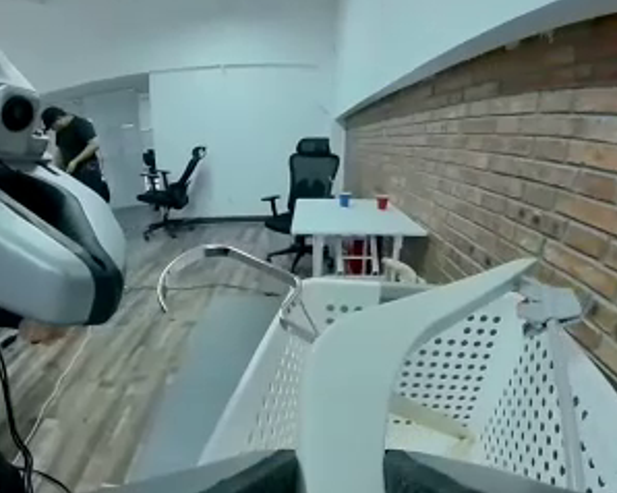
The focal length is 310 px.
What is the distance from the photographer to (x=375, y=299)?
0.318 m

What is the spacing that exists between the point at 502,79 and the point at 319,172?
2077mm

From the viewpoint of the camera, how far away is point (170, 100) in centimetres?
393.9

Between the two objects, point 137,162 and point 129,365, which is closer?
point 129,365

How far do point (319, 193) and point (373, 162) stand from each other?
0.601 meters

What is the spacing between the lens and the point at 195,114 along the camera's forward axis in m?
3.976

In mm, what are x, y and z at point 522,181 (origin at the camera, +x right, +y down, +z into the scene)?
(566, -193, 733)

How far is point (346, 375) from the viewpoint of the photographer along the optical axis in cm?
11.1

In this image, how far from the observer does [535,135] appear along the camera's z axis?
67.8 cm

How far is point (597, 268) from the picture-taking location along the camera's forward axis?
18.79 inches

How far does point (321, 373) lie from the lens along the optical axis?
0.367 feet

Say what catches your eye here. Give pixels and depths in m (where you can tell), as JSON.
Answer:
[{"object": "white clothes hanger", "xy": [388, 373]}, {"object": "basket", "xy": [514, 373], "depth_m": 0.278}]

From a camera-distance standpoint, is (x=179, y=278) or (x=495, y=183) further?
(x=179, y=278)

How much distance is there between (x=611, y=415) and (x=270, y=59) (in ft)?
14.463

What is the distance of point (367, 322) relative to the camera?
0.130 metres

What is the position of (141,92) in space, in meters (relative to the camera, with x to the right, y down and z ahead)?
(-2.335, -2.196, 4.074)

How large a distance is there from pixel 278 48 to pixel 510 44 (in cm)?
361.0

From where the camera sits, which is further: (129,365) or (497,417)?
(129,365)
